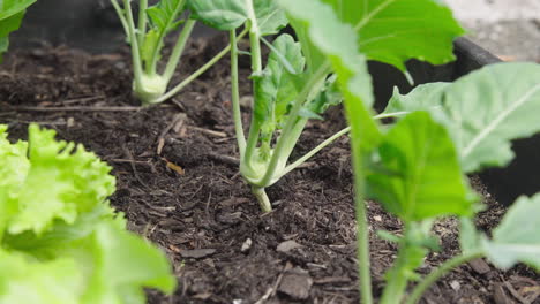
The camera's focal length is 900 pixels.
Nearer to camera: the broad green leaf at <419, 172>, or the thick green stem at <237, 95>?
The broad green leaf
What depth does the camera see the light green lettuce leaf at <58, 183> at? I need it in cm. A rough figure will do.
53 cm
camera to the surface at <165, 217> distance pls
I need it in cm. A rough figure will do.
67 cm
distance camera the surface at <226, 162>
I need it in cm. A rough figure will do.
73 cm
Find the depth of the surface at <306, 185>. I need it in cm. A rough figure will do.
70 cm
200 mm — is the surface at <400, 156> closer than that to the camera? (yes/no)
No
